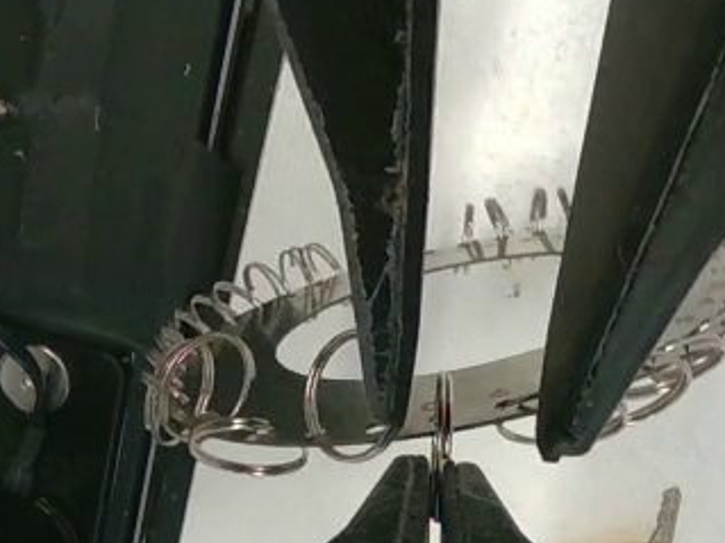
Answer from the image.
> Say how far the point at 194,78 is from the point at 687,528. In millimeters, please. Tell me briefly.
Around 264 mm.
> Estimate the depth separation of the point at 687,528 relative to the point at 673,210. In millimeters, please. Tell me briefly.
267 mm, approximately.
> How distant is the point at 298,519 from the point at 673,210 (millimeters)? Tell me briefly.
About 322 mm apart.
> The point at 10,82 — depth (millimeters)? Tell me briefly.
358 mm.
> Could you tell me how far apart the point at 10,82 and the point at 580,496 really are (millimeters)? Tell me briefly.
Around 275 mm, point to point.
